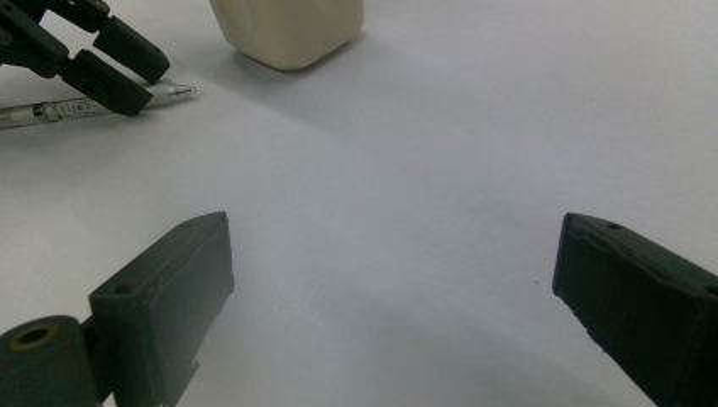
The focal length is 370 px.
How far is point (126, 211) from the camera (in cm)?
17.7
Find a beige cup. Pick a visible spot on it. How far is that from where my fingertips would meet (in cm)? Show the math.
Where the fingertips would meet: at (387, 224), depth ≈ 11.2 cm
Beige cup: at (285, 31), depth ≈ 21.0 cm
Ahead = object depth - fingertip depth = 21.0 - 11.2 = 9.8 cm
Right of the fingertips ≈ -5.1 cm
Down from the fingertips ≈ -10.5 cm
Total distance = sqrt(ahead^2 + right^2 + down^2) = sqrt(9.8^2 + (-5.1)^2 + (-10.5)^2) = 15.2 cm
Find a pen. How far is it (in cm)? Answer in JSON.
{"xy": [48, 112], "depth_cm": 22.1}
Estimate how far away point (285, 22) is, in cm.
20.6
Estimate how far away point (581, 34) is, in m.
0.238
